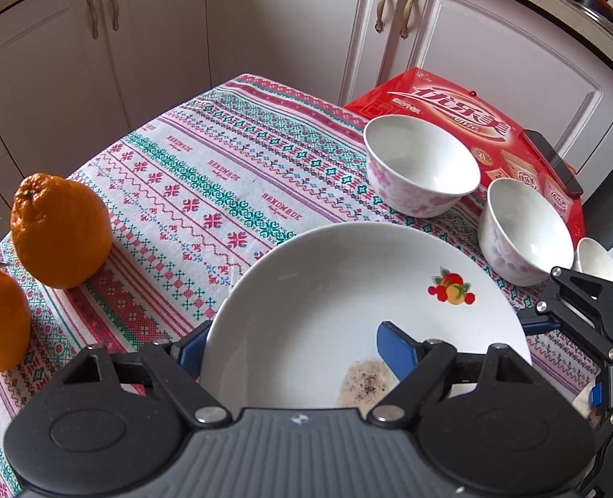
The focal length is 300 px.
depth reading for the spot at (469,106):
46cm.
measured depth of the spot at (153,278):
20cm.
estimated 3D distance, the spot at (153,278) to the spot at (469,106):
57cm.
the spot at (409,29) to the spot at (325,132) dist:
51cm.
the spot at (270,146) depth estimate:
30cm.
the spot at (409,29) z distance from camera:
55cm.
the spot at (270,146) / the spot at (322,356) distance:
23cm.
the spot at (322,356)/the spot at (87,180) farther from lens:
The spot at (87,180).
